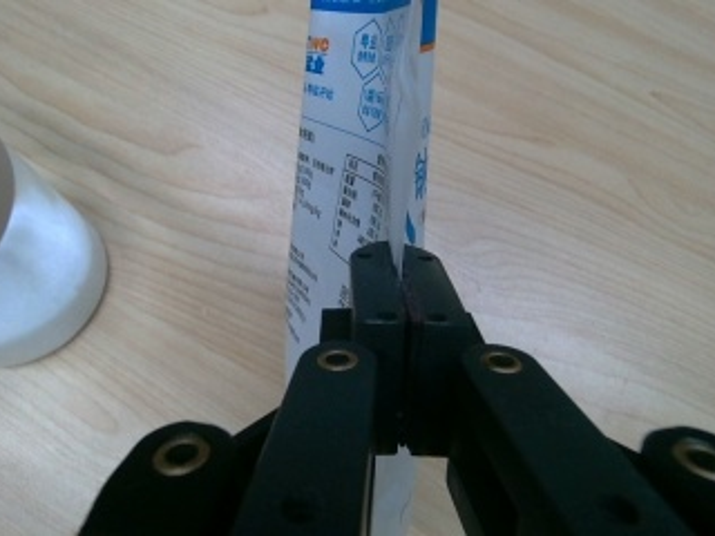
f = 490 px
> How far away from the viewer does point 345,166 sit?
Around 13.3 centimetres
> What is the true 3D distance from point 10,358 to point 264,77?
Around 18.2 centimetres
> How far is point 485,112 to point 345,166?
Around 16.3 centimetres
